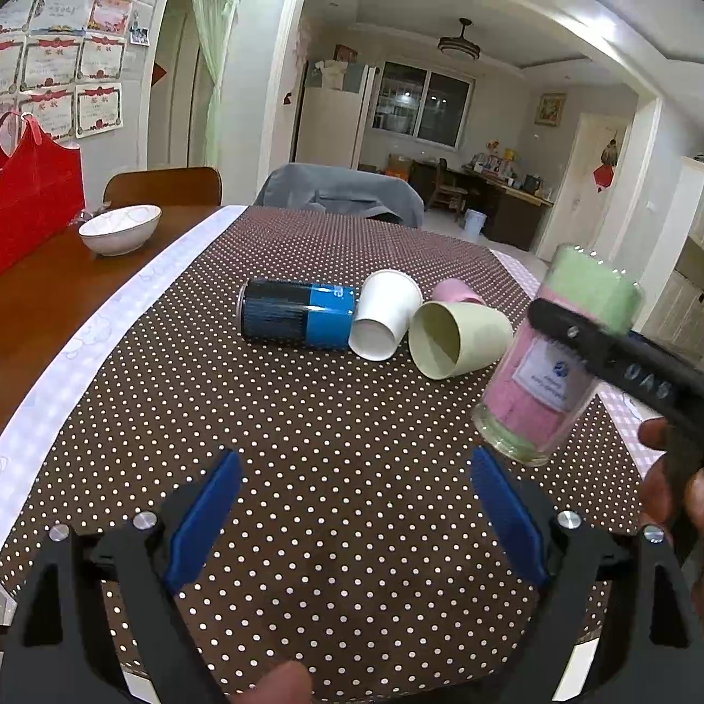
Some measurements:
the cup at column 389, row 299 grip opening:
0.056 m
closest to lens, the white bowl at column 122, row 230 or the cup at column 389, row 299:
the cup
